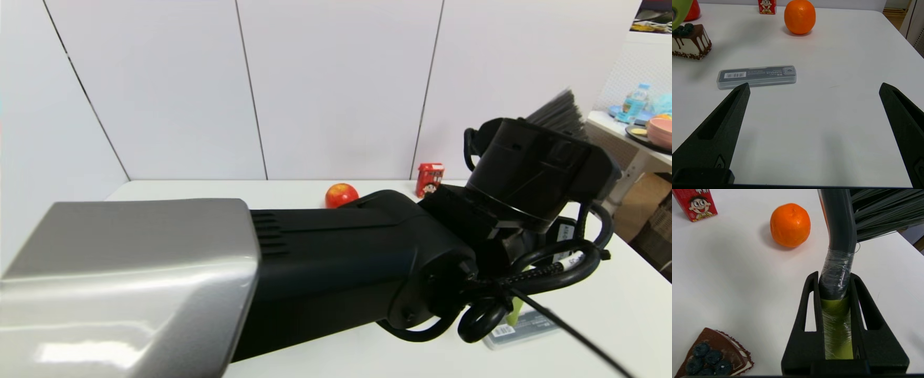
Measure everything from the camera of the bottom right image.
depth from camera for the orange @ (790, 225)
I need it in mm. Somewhere near 279mm.
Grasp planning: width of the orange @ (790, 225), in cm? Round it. Best guess: 7cm.
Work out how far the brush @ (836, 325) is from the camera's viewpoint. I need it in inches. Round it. Its depth is about 4in.
